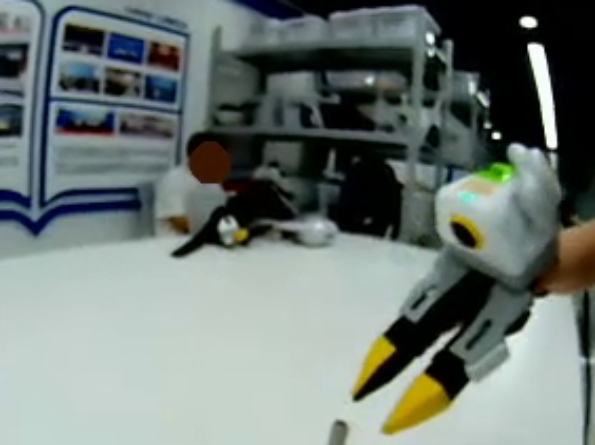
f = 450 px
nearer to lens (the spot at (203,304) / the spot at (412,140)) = The spot at (203,304).
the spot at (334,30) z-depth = 260.8 cm.
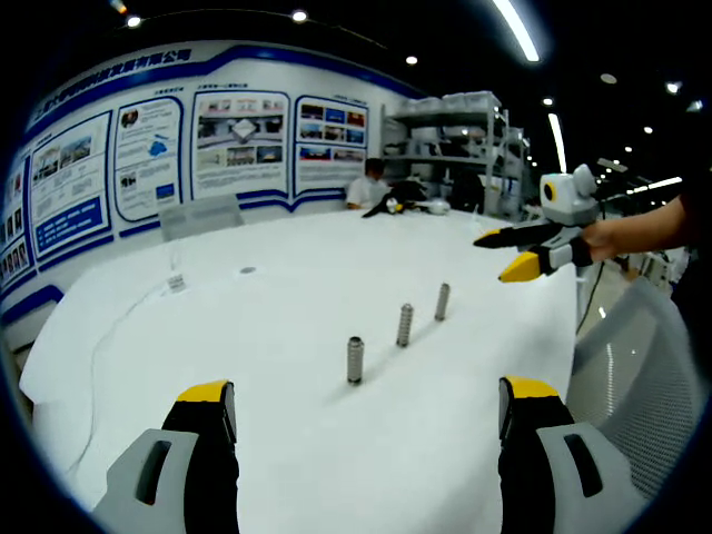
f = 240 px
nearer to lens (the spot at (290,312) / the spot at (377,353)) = The spot at (377,353).
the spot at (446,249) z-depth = 68.1 cm.
